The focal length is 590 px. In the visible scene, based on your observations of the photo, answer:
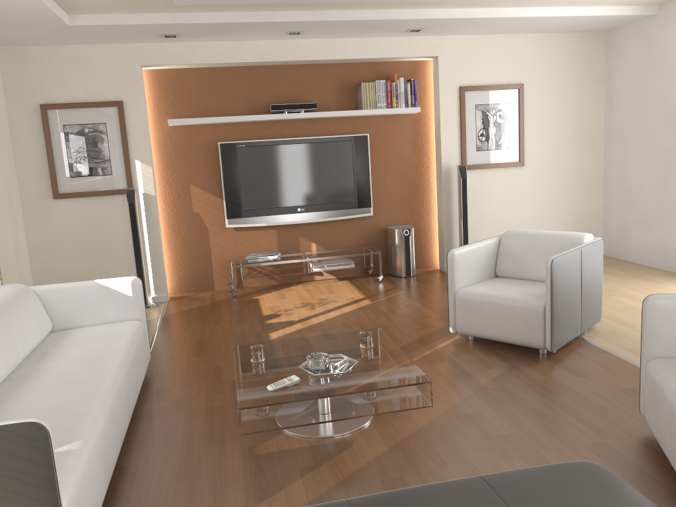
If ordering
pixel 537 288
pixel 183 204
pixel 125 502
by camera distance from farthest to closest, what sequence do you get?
pixel 183 204 > pixel 537 288 > pixel 125 502

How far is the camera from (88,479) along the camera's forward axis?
2096mm

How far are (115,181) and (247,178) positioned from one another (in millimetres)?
1288

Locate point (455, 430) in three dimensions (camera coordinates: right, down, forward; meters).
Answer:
(0.58, 0.87, 2.88)

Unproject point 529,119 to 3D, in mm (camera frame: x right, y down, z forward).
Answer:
(2106, -1473, 6452)

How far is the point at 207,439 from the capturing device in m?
2.93

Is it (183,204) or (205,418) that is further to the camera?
(183,204)

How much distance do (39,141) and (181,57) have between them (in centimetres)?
155

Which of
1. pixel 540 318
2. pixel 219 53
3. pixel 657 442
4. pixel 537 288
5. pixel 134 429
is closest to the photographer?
pixel 657 442

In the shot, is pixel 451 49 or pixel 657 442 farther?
pixel 451 49

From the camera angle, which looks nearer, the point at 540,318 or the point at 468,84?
the point at 540,318

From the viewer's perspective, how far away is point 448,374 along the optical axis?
141 inches

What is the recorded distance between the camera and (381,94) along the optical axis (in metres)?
6.17

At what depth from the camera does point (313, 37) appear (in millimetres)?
5802

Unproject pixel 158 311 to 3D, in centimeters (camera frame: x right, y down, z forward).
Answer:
(-170, 55, 556)

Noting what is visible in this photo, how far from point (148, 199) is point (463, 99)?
3425 millimetres

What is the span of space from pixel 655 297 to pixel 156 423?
2565 millimetres

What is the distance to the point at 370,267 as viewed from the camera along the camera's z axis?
21.7ft

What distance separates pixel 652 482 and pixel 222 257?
4.72 meters

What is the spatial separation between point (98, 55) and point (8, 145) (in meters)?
1.17

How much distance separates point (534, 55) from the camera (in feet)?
20.8

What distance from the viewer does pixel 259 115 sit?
233 inches

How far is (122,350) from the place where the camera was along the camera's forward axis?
322cm
